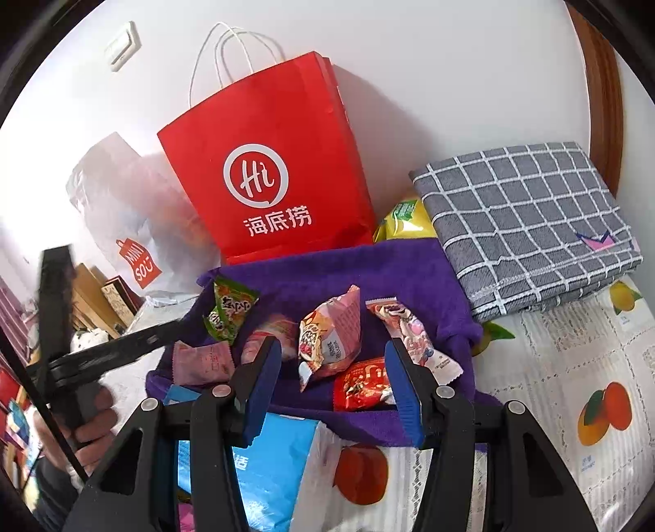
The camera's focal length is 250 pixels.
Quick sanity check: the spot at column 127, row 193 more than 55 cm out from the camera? No.
